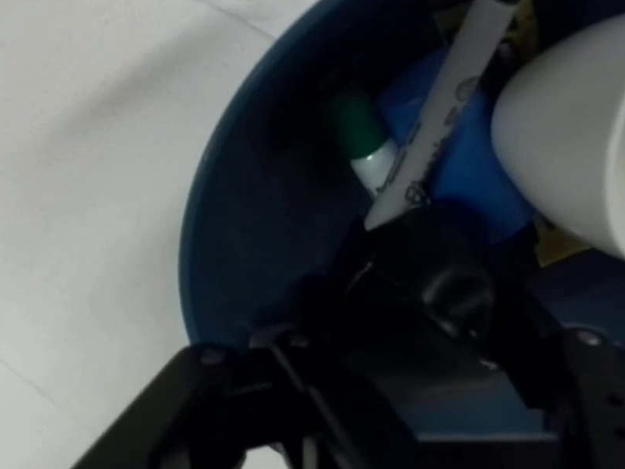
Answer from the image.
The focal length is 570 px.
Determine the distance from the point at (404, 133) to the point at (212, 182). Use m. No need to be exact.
0.06
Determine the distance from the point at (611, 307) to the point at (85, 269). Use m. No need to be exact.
0.19
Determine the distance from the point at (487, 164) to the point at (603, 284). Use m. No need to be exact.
0.08
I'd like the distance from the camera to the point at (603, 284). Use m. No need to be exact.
0.21
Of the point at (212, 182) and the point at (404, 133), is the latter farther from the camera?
Yes.
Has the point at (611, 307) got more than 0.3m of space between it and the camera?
No.
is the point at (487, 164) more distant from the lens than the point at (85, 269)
No.
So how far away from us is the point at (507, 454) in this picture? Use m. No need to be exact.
0.09
